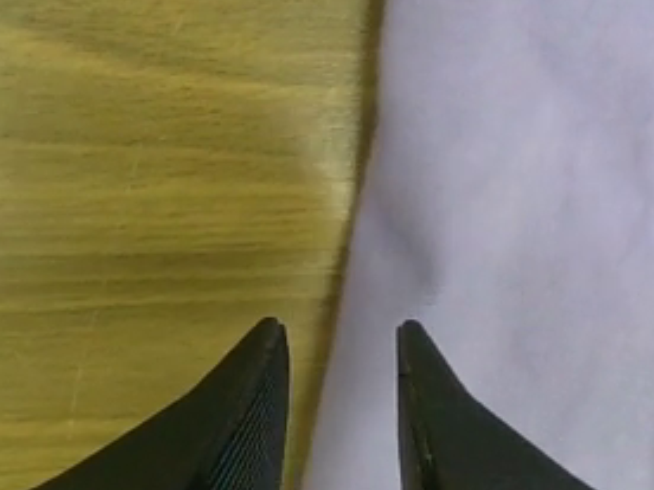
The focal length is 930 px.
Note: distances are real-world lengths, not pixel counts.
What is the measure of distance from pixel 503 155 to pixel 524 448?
0.089m

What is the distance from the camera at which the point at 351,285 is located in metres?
0.176

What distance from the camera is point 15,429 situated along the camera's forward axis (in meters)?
0.175

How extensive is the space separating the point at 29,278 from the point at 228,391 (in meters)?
0.068

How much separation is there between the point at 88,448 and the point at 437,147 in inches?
3.42

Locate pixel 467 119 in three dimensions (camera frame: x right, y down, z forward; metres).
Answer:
(0.026, -0.023, 0.168)

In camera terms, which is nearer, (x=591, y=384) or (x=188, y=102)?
(x=188, y=102)

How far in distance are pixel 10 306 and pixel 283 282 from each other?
48mm

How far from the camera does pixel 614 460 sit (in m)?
0.206

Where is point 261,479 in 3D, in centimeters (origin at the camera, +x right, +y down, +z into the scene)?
(-0.8, 2.9, 11.5)

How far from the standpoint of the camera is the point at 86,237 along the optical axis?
163 millimetres

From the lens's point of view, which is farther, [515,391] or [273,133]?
[515,391]

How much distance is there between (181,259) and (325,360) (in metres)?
0.036

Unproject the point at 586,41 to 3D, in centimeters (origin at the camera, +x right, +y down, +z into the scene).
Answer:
(4.8, -3.7, 16.7)

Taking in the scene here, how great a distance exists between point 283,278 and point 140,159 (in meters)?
0.034

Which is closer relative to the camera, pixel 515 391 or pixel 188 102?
pixel 188 102

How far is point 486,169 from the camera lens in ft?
0.566

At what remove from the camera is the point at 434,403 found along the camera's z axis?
0.105m

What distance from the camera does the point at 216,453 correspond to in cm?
9.1

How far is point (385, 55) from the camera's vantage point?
0.529 feet

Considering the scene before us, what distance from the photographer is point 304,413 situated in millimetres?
186
